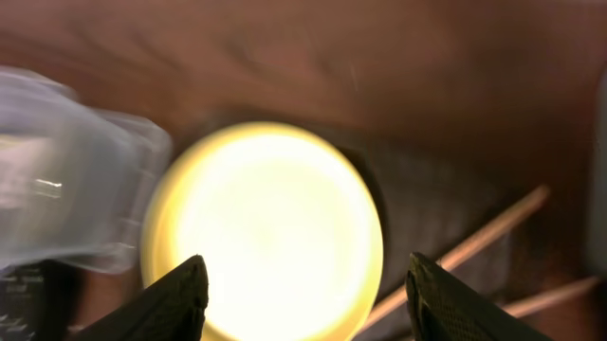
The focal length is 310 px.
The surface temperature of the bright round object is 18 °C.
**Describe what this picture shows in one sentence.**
A blurry view from above shows a bright, pale yellow plate-like round object on a dark surface, with a greyish translucent container on the left, two thin sticks on the right and black gripper fingers at the bottom.

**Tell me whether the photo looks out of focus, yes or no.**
Yes, it looks blurry.

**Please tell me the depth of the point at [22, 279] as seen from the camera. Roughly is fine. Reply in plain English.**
I'd estimate 277mm.

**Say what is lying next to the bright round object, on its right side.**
Two thin, light brown sticks are next to the round object.

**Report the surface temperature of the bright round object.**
18 °C

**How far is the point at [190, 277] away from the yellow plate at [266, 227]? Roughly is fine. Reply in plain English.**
Close to 166mm.

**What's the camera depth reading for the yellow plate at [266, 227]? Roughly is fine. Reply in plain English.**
248mm, roughly.

